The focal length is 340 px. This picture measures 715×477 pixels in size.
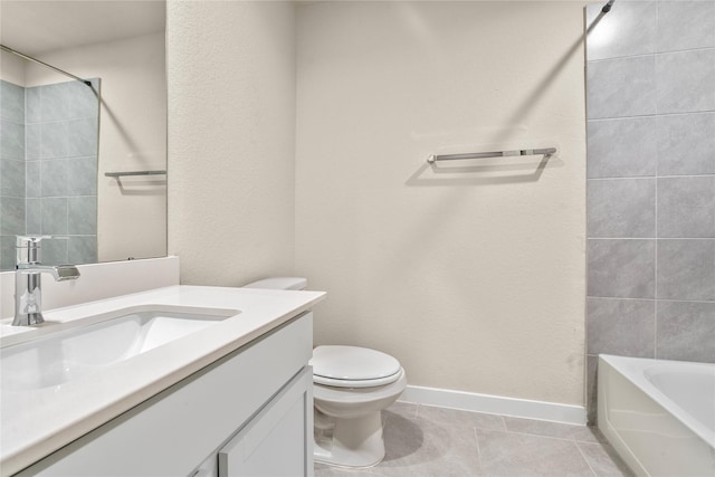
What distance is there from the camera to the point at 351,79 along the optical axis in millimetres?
2010

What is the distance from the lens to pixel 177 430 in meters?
0.51

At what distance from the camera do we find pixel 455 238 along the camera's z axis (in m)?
1.87

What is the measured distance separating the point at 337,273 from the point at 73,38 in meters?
1.49

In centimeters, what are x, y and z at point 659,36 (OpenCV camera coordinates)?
(142, -95, 161)

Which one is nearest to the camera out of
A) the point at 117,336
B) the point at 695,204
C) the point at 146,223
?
the point at 117,336

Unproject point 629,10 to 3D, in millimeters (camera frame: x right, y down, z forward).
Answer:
(1299, -1088, 1641)

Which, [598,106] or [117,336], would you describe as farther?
[598,106]

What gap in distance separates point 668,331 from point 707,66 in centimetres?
123

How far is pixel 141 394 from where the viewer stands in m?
0.44

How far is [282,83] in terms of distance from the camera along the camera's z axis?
1930mm

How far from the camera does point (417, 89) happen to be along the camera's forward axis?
1916 millimetres

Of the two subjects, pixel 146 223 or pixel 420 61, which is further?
pixel 420 61

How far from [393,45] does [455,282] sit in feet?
4.51

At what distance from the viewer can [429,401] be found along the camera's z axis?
6.23 ft

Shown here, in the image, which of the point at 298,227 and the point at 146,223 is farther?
the point at 298,227

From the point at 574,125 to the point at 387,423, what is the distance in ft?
5.80

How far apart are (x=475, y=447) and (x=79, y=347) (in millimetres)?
1556

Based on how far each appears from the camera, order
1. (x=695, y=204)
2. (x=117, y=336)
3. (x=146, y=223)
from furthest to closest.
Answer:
(x=695, y=204)
(x=146, y=223)
(x=117, y=336)

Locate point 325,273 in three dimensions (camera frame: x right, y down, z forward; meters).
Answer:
(-0.19, 0.21, 2.06)

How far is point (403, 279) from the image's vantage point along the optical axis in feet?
6.38

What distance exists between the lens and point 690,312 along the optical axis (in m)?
1.60

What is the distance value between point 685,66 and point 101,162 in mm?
2396
